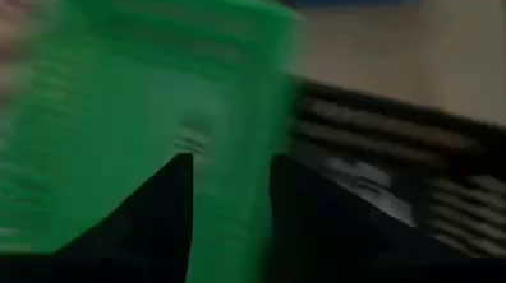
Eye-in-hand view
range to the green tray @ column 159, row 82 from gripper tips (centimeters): 12.9
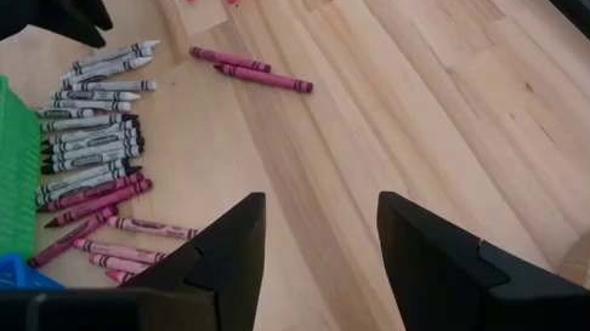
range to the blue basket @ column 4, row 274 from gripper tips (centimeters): 25.3
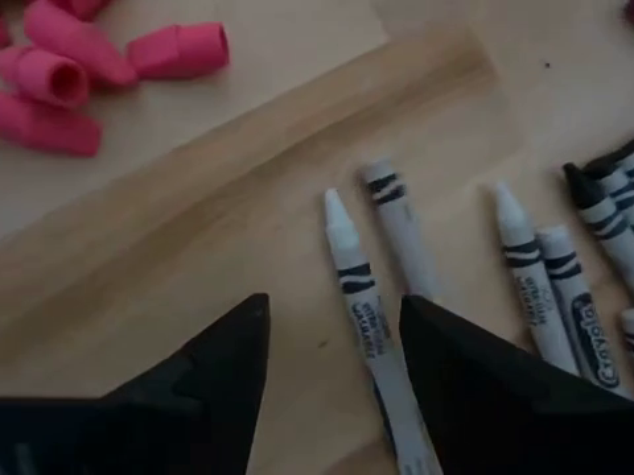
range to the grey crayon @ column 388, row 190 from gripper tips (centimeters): 3.7
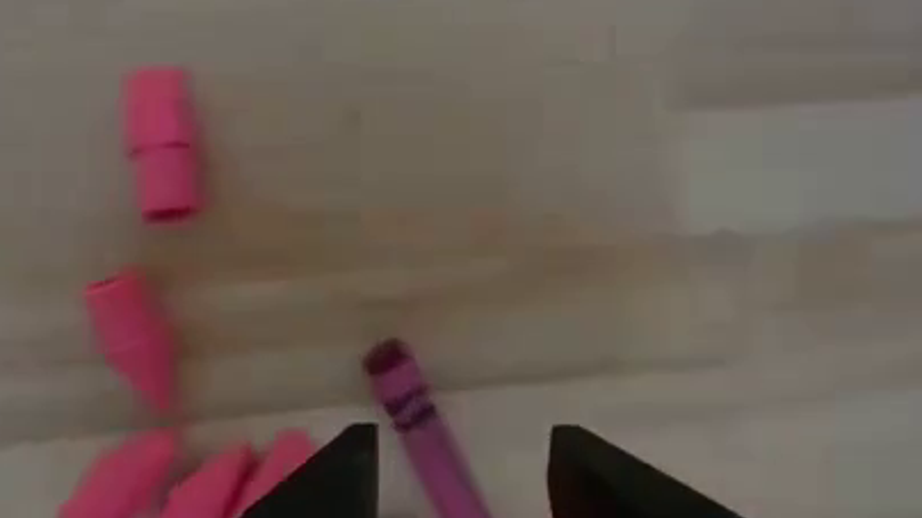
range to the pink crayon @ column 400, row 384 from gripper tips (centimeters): 3.0
